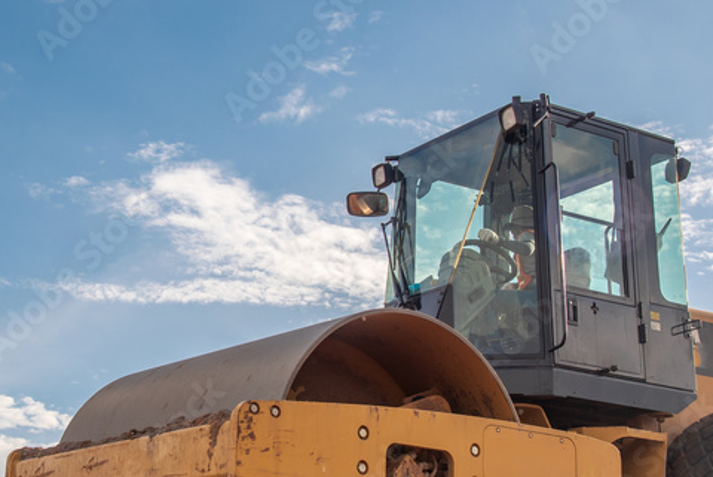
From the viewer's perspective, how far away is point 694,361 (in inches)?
275

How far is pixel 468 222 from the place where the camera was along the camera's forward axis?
642 cm

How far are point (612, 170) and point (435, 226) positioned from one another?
1078 millimetres

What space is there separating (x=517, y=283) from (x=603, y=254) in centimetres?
64

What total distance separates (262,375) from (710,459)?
2816 mm

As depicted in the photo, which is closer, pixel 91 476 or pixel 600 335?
pixel 91 476

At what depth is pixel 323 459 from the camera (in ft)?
14.0

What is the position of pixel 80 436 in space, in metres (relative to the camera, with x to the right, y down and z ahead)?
(-1.34, 0.96, 5.33)

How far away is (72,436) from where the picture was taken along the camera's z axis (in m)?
5.41

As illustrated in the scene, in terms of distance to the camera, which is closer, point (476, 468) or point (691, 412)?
point (476, 468)

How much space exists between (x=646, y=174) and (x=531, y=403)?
1.73 metres

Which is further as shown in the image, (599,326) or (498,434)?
(599,326)

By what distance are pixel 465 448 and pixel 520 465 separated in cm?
34

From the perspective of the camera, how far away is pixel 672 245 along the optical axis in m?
6.92

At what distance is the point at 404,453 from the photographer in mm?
4654

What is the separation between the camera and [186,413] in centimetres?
469

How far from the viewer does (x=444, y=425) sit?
4.73 m

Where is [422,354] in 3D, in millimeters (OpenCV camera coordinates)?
(297, 533, 5214)

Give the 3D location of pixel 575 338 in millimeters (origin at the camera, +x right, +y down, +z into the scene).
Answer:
(1136, 527, 6078)

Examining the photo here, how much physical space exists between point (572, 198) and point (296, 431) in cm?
285

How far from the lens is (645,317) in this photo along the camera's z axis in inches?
257
